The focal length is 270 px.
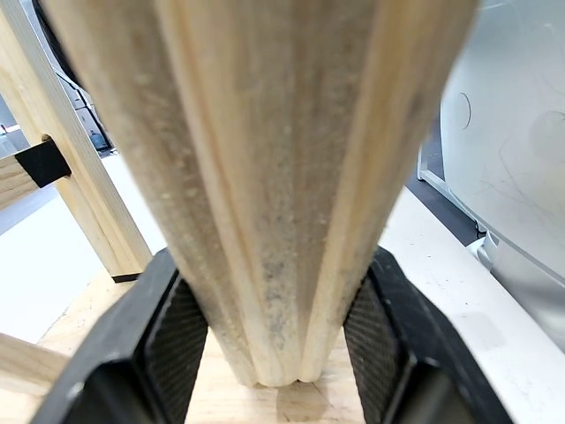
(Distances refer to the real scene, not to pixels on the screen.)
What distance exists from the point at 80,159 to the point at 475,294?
0.264 meters

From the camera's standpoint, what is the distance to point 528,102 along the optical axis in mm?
114

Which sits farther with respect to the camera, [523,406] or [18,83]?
[18,83]

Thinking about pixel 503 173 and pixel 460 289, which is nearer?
pixel 503 173

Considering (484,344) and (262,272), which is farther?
(484,344)

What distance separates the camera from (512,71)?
118mm

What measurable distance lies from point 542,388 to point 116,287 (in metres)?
0.277

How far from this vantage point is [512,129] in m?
0.127

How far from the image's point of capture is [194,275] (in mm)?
62

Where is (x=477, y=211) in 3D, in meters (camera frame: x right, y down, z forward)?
(0.125, -0.009, 0.172)

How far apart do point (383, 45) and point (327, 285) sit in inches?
1.88

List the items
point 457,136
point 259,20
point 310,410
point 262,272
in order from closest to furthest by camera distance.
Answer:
point 259,20
point 262,272
point 310,410
point 457,136

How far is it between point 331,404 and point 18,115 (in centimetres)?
23.1

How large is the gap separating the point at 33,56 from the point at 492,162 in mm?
254

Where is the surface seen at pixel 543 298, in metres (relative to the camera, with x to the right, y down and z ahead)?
(0.148, 0.041, 0.151)

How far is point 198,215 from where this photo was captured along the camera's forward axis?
0.168 ft

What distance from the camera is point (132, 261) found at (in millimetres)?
209

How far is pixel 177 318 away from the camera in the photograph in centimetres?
6.1

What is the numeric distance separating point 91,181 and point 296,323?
171mm

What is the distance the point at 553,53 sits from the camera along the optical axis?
0.098 meters

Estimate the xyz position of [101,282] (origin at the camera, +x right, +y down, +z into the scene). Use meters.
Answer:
(-0.157, 0.049, 0.234)

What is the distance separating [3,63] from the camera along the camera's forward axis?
0.451 feet

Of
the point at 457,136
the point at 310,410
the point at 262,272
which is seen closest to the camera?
the point at 262,272
